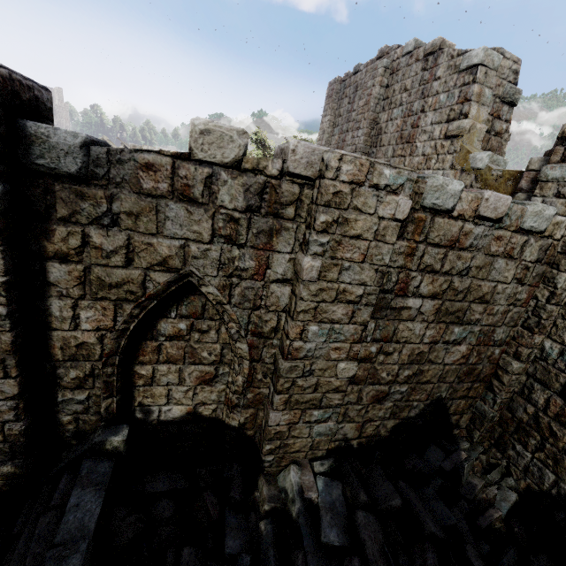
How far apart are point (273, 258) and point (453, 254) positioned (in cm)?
320

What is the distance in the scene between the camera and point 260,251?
399cm

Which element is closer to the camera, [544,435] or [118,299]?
[118,299]

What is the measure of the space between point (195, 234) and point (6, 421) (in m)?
3.36

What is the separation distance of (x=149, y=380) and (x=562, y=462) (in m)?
7.84

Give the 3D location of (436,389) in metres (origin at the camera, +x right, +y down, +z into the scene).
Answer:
(3.34, 2.32, 6.15)

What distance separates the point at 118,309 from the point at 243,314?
1688 millimetres

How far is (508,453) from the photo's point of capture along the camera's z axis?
637 cm

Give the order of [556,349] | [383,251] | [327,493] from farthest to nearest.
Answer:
[556,349], [327,493], [383,251]

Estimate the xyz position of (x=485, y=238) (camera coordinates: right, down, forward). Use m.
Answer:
(3.57, -0.79, 4.98)

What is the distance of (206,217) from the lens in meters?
3.64

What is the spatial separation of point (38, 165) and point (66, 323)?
1.90 m

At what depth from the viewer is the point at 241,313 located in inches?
168

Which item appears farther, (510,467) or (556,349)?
(510,467)

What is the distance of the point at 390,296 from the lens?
16.0 ft

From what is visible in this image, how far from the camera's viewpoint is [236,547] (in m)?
3.99

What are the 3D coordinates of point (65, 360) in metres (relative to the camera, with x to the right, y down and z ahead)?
(-2.95, 1.05, 3.84)

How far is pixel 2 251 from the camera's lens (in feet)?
9.66

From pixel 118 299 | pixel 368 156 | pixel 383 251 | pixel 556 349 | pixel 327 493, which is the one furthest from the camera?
pixel 368 156

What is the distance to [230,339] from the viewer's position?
461 cm

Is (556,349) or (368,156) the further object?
(368,156)

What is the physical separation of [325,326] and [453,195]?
9.40ft

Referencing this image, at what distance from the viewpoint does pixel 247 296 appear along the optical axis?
4188 mm
